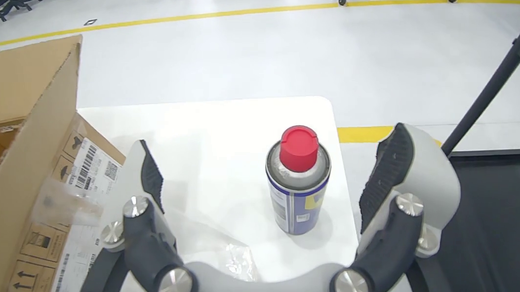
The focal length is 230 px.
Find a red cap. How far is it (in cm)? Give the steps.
Pixel: (299, 142)
Edge pixels: (297, 171), (301, 125)
Size in pixels = √((301 − 297)² + (171 − 125)²) = 46 px
True size ≈ 4.1 cm
Distance = focal length × true size / size in pixels = 230 × 4.1 / 46 = 20.5 cm
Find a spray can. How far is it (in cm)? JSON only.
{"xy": [297, 162], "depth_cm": 20.0}
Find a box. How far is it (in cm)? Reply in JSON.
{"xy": [29, 135], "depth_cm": 17.6}
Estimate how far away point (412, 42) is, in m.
1.59
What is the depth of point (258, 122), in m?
0.46
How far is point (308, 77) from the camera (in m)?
1.48
